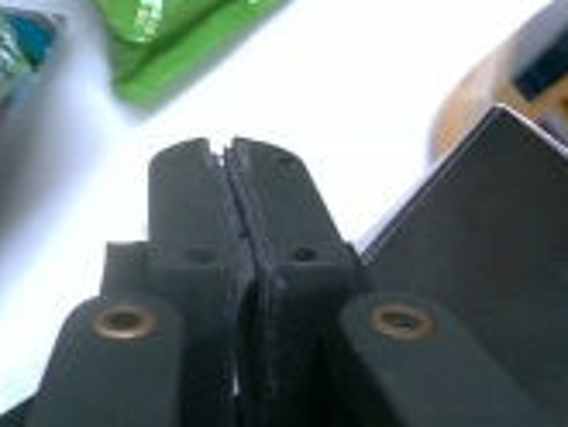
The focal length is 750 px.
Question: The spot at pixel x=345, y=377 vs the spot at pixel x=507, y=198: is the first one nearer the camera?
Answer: yes

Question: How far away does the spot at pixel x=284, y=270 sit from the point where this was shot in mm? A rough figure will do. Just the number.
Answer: 82

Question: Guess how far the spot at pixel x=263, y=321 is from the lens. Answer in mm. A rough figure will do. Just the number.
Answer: 82

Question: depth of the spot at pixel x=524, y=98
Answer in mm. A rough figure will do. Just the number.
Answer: 153

